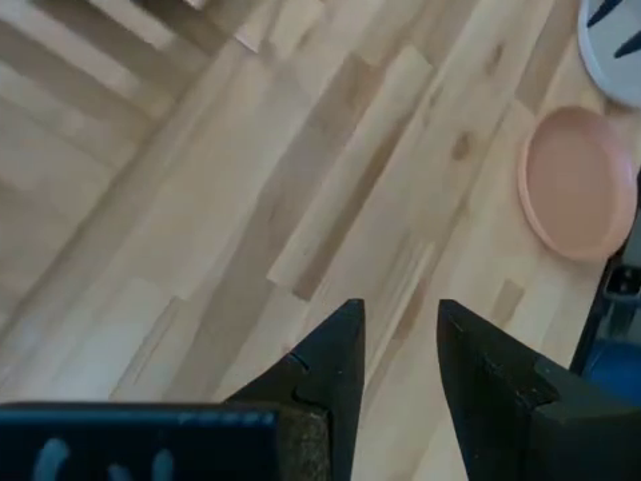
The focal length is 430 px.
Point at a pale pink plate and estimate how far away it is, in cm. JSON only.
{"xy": [576, 175], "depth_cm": 53.4}
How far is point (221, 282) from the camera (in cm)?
35.5
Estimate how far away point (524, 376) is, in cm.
6.8
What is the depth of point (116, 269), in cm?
32.5
